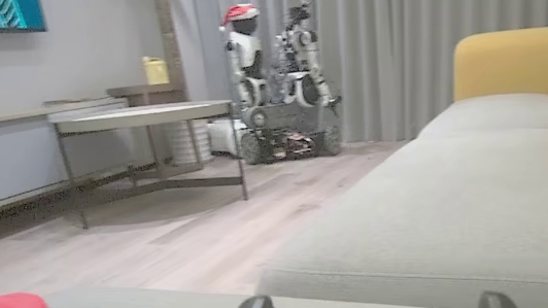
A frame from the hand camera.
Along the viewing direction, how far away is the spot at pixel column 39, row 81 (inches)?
119.6 inches
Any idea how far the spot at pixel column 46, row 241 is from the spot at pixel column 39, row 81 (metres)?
1.079 metres
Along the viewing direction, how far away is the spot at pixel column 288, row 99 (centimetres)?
368.3 centimetres
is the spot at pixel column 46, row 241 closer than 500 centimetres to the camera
yes
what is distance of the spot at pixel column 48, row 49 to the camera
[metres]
3.115 metres
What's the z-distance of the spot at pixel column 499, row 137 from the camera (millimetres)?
1319 millimetres
